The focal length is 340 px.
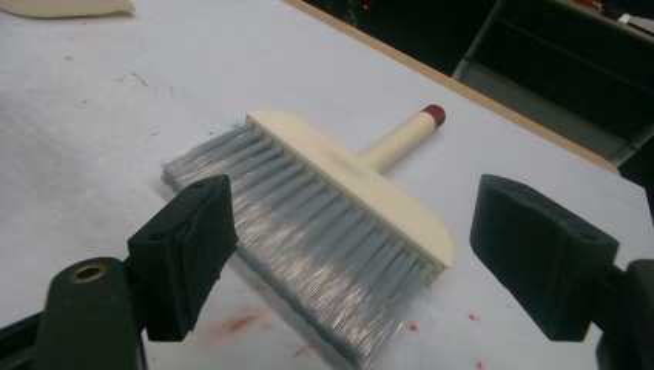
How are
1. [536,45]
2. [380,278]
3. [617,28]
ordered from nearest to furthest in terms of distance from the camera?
[380,278] < [617,28] < [536,45]

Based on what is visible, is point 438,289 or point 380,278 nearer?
point 380,278

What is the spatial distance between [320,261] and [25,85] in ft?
0.747

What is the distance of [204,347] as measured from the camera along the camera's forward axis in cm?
13.9

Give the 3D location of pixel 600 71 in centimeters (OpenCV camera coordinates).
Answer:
(106.7, -44.0, 129.5)

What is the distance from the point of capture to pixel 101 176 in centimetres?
18.5

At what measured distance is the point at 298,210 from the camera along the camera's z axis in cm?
18.9

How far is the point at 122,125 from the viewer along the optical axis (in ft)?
0.715

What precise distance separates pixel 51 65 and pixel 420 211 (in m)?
0.279

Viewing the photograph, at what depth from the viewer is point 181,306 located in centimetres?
6.8

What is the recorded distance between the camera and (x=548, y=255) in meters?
0.072

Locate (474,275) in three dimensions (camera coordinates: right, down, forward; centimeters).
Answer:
(9.3, 5.7, 21.0)

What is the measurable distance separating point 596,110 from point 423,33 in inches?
33.00

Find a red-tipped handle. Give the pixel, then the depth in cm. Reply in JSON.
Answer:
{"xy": [435, 114], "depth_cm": 30.5}

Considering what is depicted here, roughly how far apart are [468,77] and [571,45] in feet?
1.313

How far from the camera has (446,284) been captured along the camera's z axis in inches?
7.81

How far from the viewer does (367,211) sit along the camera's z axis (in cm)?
19.6

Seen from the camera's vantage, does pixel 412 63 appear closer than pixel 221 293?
No
